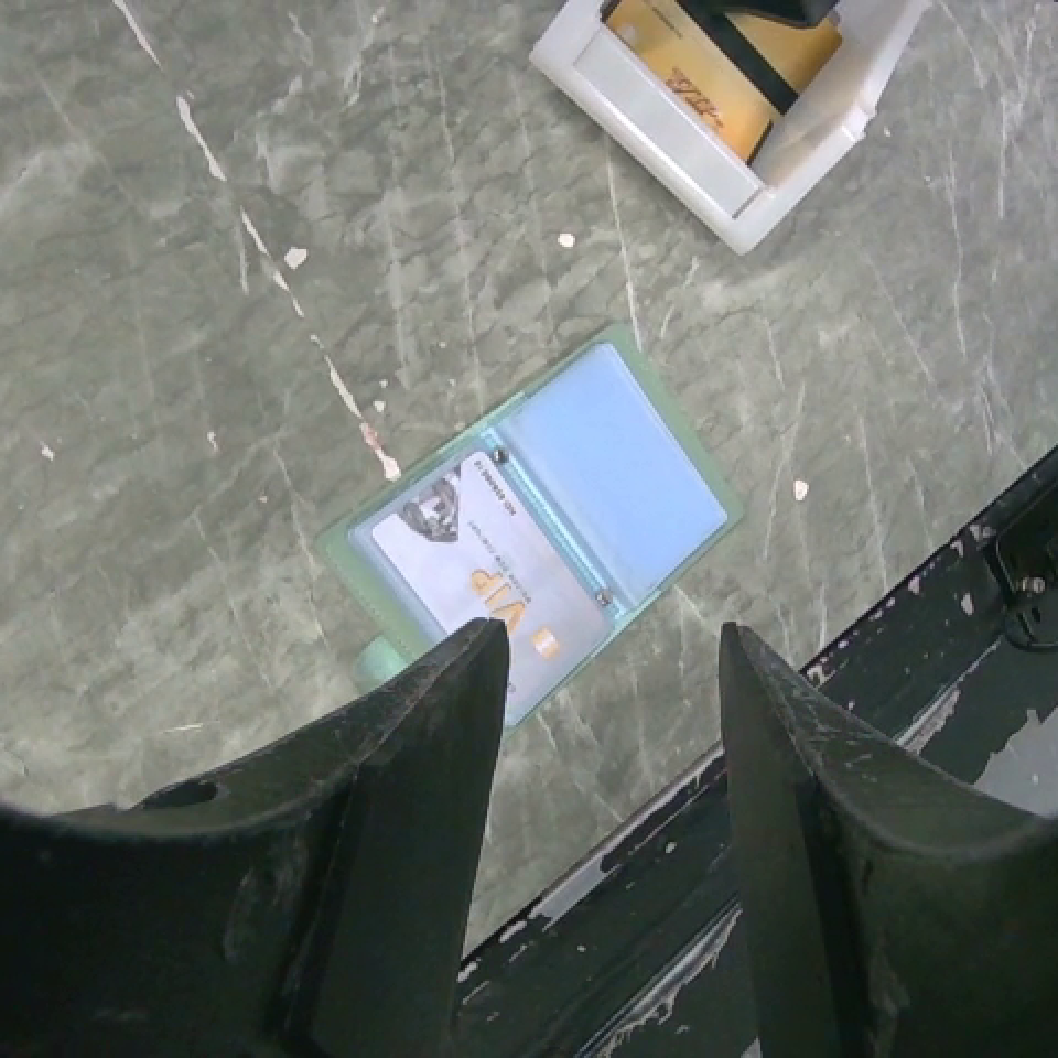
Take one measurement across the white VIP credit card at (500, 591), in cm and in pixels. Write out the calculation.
True span ≈ 9.1 cm
Edge pixels: (422, 487), (563, 676)
Span in pixels = √((563 - 422)² + (676 - 487)²) = 236 px
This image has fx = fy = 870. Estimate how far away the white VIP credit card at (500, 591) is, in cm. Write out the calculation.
Depth = focal length × true span / span in pixels = 870 × 9.1 / 236 = 33.5 cm
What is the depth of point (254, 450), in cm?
29.9
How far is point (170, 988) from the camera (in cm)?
4.8
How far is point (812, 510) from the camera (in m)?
0.42
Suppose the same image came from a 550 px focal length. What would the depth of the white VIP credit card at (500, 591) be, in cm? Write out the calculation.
Depth = focal length × true span / span in pixels = 550 × 9.1 / 236 = 21.2 cm
